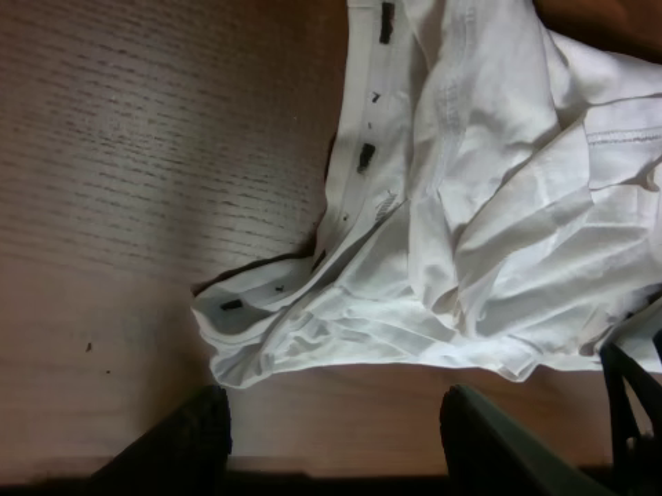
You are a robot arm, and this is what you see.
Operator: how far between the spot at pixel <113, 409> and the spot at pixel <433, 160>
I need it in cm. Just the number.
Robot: 24
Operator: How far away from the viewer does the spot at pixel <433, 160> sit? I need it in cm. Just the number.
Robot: 19
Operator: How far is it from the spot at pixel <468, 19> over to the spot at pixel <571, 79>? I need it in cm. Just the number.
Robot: 5
